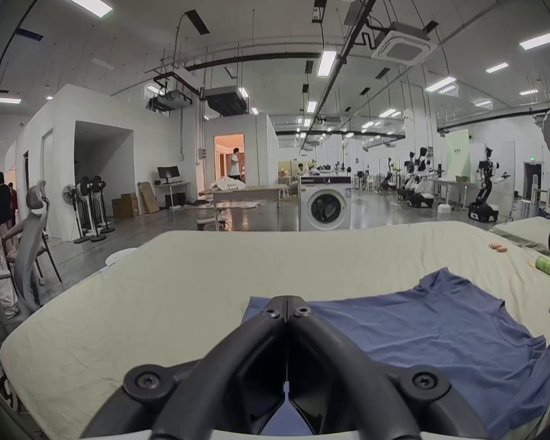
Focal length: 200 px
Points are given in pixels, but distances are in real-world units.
pixel (x=443, y=304) / pixel (x=232, y=140) distance: 7.66 m
camera range to pixel (x=316, y=146): 7.95 m
pixel (x=138, y=81) vs pixel (x=234, y=227) closest: pixel (x=234, y=227)
pixel (x=175, y=356) depth: 0.31 m
sensor-to-pixel (x=232, y=140) distance: 7.03 m
pixel (x=230, y=71) depth estimate: 6.44 m
3D distance between pixel (x=316, y=146) and pixel (x=230, y=71): 4.75 m
pixel (x=443, y=304) depth value: 0.36 m
